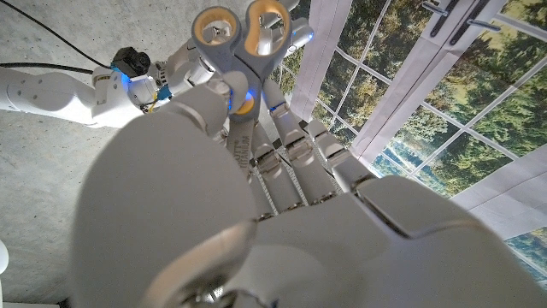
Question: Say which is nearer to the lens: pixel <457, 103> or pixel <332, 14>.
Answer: Pixel <457, 103>

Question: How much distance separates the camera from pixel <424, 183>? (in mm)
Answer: ~626 mm

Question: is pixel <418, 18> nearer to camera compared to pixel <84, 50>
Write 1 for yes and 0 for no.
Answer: 1

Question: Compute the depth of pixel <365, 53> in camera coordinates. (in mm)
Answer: ~609 mm

